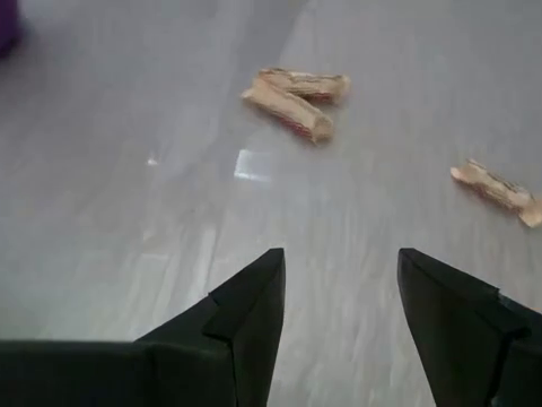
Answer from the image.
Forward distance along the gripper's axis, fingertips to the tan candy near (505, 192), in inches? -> 7.2 in from the fingertips.
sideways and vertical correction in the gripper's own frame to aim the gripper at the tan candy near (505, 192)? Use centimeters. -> Move the gripper 14.6 cm right and 3.3 cm down.
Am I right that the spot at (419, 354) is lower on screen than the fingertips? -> Yes.
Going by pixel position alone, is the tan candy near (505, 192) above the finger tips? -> Yes.
